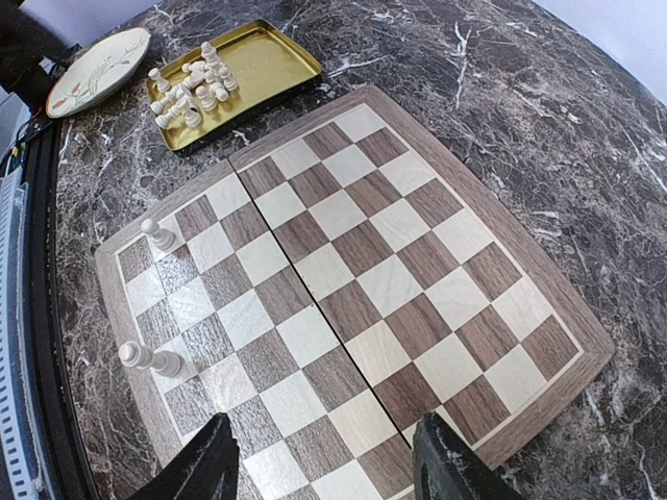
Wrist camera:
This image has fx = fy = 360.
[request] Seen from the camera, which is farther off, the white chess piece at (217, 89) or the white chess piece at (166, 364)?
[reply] the white chess piece at (217, 89)
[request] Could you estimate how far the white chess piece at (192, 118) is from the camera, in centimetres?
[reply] about 32.9 centimetres
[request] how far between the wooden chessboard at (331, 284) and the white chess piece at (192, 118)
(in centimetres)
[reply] about 23.5 centimetres
